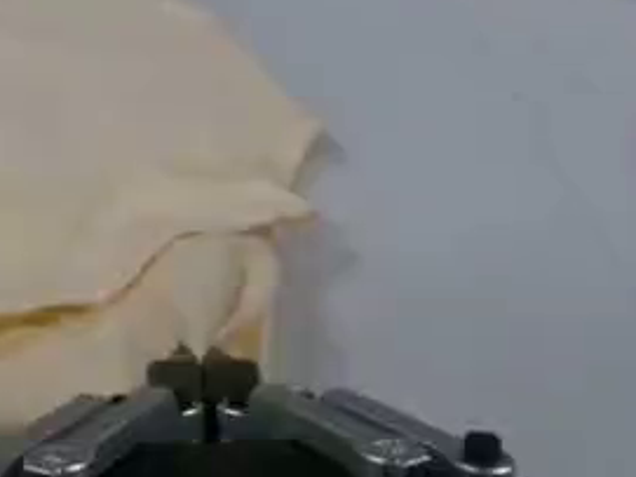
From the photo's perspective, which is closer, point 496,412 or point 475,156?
point 496,412

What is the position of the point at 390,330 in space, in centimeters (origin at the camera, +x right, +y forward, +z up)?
(2.5, 29.7, -3.3)

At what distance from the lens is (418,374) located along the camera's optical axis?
0.282 meters

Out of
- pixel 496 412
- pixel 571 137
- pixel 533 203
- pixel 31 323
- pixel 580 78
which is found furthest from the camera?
pixel 580 78

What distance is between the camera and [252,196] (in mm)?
320

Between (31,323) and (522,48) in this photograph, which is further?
(522,48)

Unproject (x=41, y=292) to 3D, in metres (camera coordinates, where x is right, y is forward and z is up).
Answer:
(-0.096, 0.259, -0.019)

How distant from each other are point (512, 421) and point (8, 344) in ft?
0.551

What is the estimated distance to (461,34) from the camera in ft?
1.741

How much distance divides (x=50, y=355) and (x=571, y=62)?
407mm

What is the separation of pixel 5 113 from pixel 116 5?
5.56 inches

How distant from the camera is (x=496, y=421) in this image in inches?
10.73

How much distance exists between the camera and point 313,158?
0.379 metres

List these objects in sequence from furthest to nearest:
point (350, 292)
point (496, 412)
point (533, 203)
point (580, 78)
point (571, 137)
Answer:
point (580, 78), point (571, 137), point (533, 203), point (350, 292), point (496, 412)

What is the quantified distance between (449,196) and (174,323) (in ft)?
0.567

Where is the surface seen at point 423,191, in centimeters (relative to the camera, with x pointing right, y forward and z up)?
(4.7, 37.3, 2.2)

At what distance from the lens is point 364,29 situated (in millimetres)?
509

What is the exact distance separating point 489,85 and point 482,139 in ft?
0.220

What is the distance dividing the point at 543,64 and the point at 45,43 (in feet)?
1.006

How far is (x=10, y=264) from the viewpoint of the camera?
0.273 m

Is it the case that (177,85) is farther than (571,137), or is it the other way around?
(571,137)

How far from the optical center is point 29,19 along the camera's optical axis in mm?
435

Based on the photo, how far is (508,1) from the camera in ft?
1.948
